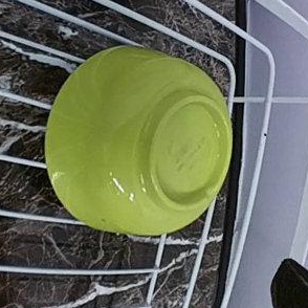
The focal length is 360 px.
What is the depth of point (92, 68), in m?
0.182
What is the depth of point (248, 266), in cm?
34.8
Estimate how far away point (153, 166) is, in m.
0.159
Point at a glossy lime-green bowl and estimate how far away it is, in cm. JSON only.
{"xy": [138, 138], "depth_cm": 15.9}
